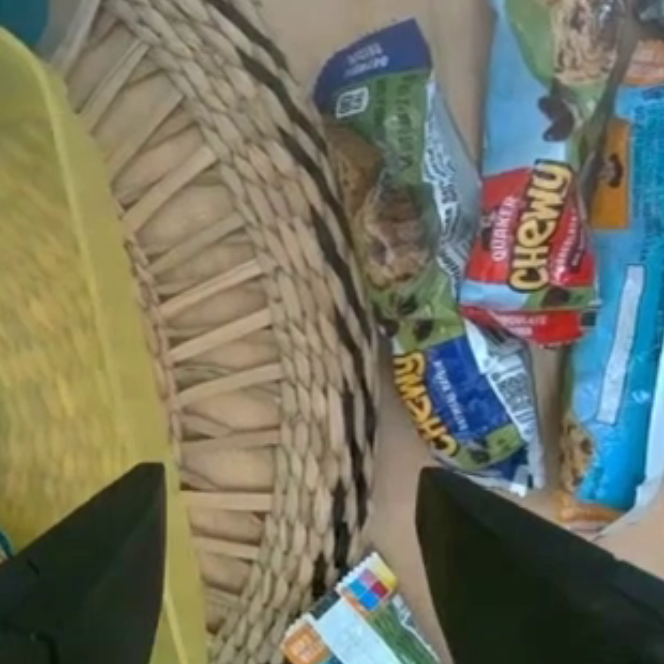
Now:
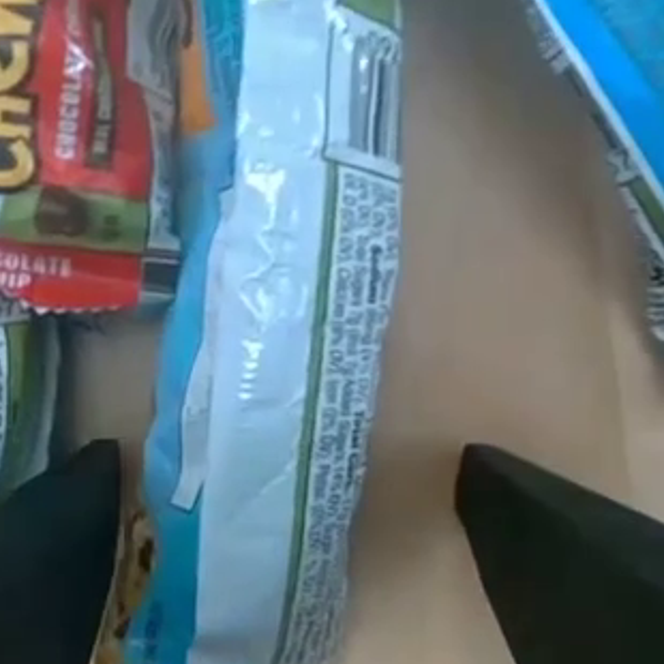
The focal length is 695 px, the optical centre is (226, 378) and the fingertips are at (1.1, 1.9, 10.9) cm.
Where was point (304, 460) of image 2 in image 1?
out of view
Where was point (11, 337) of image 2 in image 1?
[524, 360]
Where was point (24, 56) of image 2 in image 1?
[552, 227]
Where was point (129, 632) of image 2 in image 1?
[583, 482]
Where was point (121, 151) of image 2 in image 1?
[583, 262]
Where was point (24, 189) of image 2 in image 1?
[541, 289]
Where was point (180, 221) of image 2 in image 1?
[601, 286]
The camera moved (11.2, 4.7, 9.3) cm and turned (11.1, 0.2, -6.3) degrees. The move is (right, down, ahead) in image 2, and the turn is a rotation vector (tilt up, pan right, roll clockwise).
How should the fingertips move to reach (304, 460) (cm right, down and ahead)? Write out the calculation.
Match in image 1: out of view, so can't triangulate
Depth by eye ≈ 8.9 cm
Right of the camera = (x − centre x) × depth ÷ focal length = (304 − 226) × 8.9 ÷ 695 = 1.0 cm
Down from the camera = (y − centre y) × depth ÷ focal length = (460 − 378) × 8.9 ÷ 695 = 1.1 cm
Offset = (right, down, depth) − fingertips = (1.0, 1.1, 8.9) − (1.1, 1.9, 10.9) = (-0.1, -0.8, -2.0) cm
Is that point where the fingertips would close? maybe
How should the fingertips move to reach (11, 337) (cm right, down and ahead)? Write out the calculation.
Match in image 1: (524, 360)
Lens distortion: small
Corrected for the turn = (524, 360) rotated by (-11.1, -0.2, 6.3) degrees = (519, 529)
Disparity in x = 519 − 11 = 508 px
Pixels from centre = 519 − 226 = 293 px
Depth = (focal length × move right − pixels from centre × move ahead) ÷ disparity = (695 × 11.2 − 293 × 9.3) ÷ 508 = (7784 − 2724.9) ÷ 508 = 5059.1 ÷ 508 = 10.0 cm
Right of the camera = (x − centre x) × depth ÷ focal length = (11 − 226) × 10.0 ÷ 695 = -3.1 cm
Down from the camera = (y − centre y) × depth ÷ focal length = (337 − 378) × 10.0 ÷ 695 = -0.6 cm
Offset = (right, down, depth) − fingertips = (-3.1, -0.6, 10.0) − (1.1, 1.9, 10.9) = (-4.2, -2.5, -0.9) cm
Is that point where the fingertips would close? no
